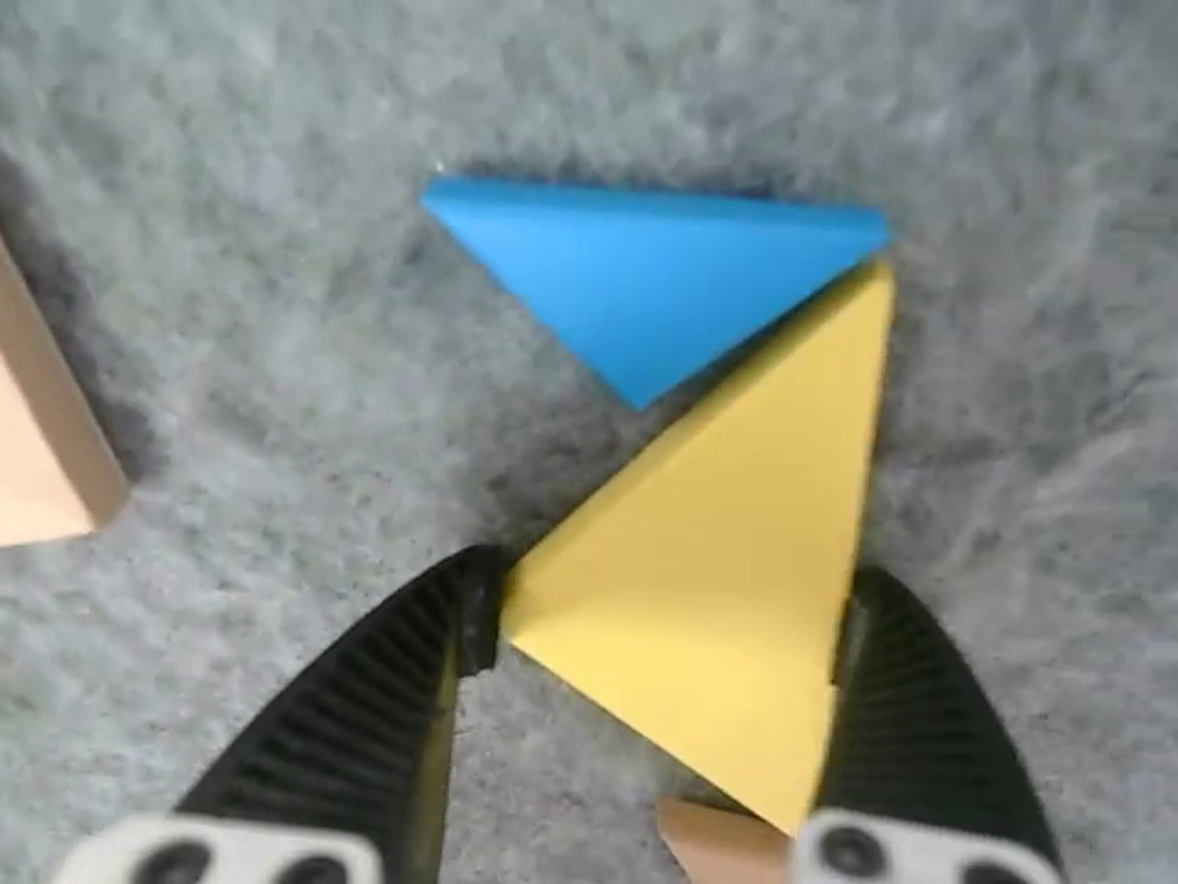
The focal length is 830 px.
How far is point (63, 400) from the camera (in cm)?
10.2
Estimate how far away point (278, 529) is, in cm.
11.9
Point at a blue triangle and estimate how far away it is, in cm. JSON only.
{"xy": [652, 284], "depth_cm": 9.1}
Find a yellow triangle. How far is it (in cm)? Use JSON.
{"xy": [681, 599], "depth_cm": 11.3}
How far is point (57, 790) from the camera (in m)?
0.15
